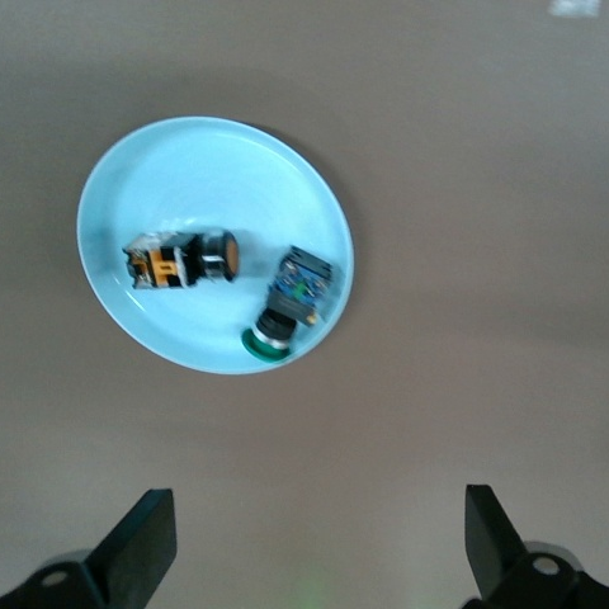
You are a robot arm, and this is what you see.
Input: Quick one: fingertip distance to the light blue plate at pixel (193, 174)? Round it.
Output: I estimate 0.24 m.
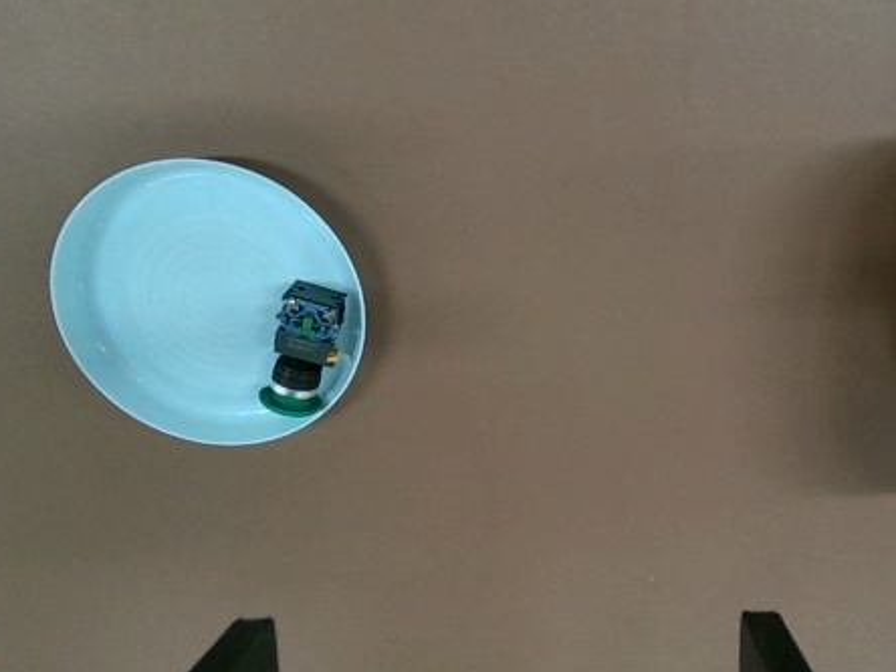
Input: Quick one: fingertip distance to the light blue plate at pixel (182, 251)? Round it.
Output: I estimate 0.40 m.
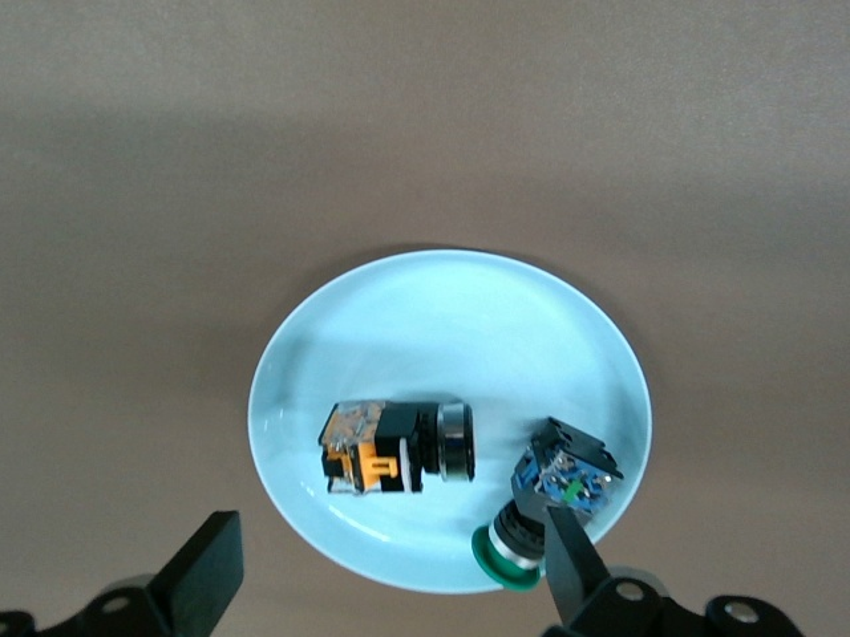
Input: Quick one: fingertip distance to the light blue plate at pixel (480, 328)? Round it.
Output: I estimate 0.10 m.
